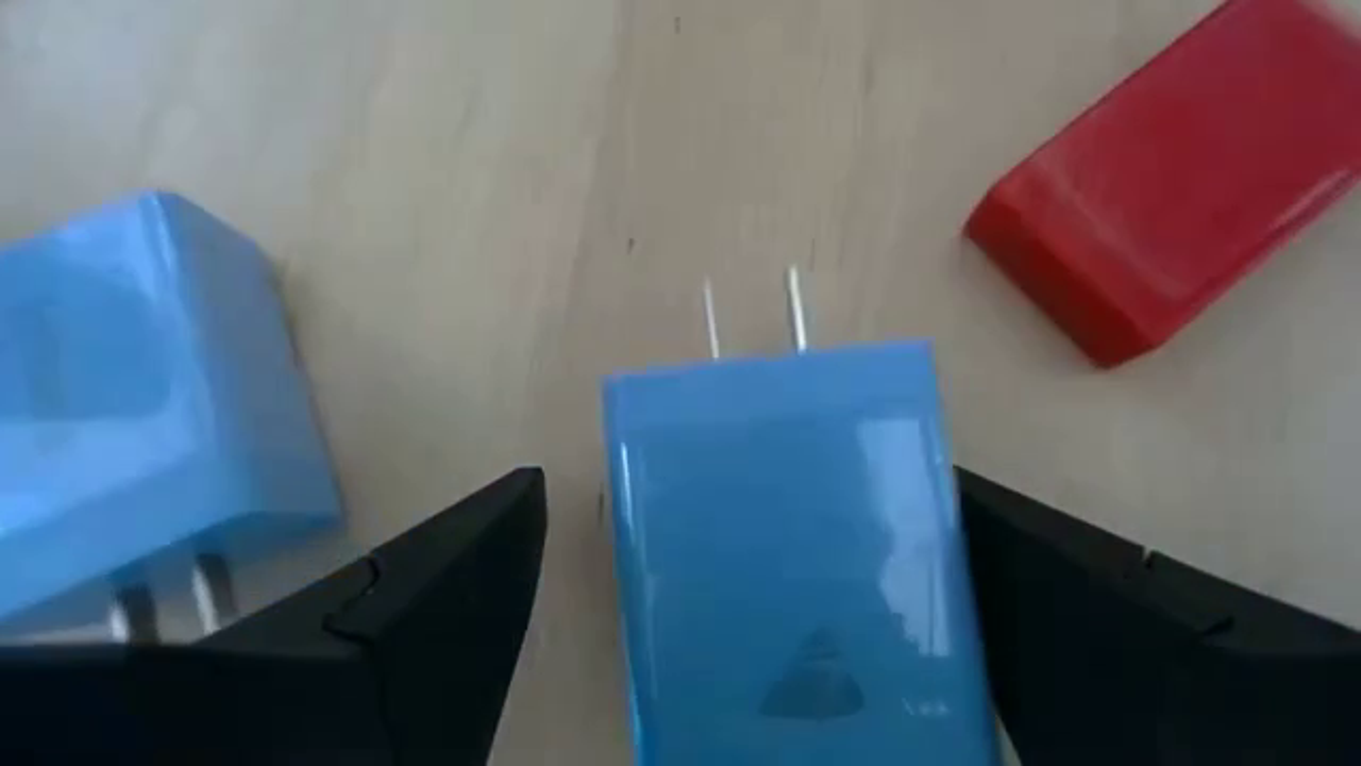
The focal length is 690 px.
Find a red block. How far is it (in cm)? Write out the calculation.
Pixel: (1206, 158)
Opposite edges: (1121, 85), (1261, 256)
Size in pixels = √((1261 - 1121)² + (256 - 85)²) = 221 px
Real size ≈ 3.3 cm
Depth = focal length × real size / size in pixels = 690 × 3.3 / 221 = 10.3 cm
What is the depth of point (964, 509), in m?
0.092
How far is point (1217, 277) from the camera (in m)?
0.101
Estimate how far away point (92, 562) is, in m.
0.093
